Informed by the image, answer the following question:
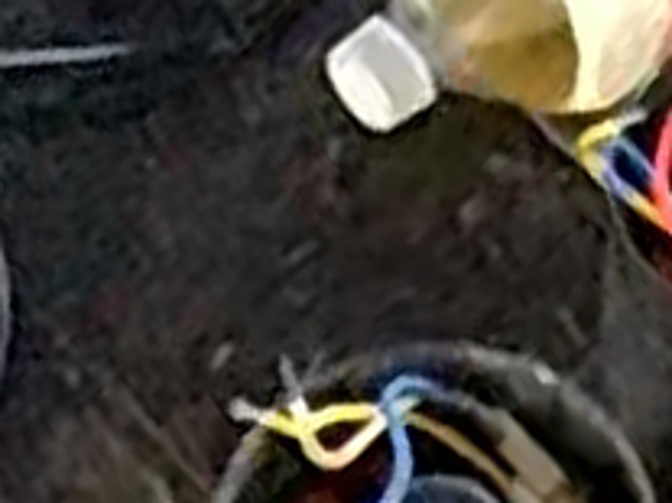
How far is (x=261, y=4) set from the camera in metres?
0.770

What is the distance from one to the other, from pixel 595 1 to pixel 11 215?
0.193m

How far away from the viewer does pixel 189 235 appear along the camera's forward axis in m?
0.724

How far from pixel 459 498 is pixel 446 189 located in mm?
264

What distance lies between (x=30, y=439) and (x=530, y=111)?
7.18 inches

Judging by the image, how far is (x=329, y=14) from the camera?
774mm

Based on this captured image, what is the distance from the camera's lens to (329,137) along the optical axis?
2.447 ft

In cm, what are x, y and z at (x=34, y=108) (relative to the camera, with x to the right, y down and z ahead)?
(-9.5, -4.5, 75.4)

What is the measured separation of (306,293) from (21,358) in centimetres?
8.7

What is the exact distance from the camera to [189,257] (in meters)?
0.720

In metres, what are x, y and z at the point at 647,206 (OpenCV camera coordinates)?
(0.070, -0.010, 0.519)

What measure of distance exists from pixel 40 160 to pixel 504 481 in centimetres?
27.7

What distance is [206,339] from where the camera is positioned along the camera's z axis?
703 mm

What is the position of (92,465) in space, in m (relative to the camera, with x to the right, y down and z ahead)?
(-0.070, 0.062, 0.690)

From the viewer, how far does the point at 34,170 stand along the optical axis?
2.443ft

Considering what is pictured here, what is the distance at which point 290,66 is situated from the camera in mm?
762

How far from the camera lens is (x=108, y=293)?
71.8cm
